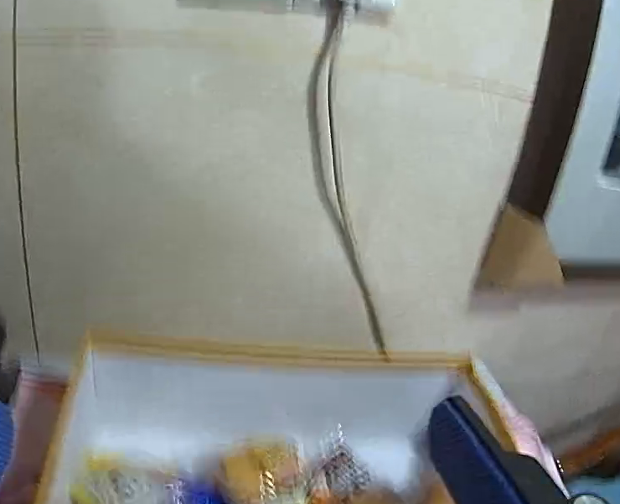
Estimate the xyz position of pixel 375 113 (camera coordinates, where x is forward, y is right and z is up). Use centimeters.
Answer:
(44.1, 6.0, 12.0)

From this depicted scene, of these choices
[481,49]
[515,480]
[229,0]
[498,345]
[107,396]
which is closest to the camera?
[515,480]

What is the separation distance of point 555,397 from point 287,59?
2.267 feet

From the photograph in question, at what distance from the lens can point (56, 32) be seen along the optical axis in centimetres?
33.5

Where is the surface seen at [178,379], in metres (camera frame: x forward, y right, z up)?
(0.391, -0.102, -0.102)

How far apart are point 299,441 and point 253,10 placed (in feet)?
1.212

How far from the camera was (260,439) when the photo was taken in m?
0.439

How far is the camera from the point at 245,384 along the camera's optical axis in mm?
404

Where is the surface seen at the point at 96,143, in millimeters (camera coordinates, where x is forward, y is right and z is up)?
(390, -173, 90)

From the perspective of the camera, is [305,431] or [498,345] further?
[498,345]

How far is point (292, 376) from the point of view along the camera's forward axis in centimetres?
40.7

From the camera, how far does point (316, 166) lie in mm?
452

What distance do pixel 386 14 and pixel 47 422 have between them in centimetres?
47.3

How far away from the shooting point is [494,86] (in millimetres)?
456

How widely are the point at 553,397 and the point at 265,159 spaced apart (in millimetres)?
641

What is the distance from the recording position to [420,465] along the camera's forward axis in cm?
46.4

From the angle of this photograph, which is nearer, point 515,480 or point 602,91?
point 515,480

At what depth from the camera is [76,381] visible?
330mm

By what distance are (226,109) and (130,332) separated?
245 millimetres

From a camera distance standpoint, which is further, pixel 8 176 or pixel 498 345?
pixel 498 345

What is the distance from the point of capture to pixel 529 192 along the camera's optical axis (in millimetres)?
488

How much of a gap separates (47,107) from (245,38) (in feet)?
0.555

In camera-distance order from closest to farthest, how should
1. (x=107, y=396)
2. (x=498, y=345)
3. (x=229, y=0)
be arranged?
1. (x=229, y=0)
2. (x=107, y=396)
3. (x=498, y=345)
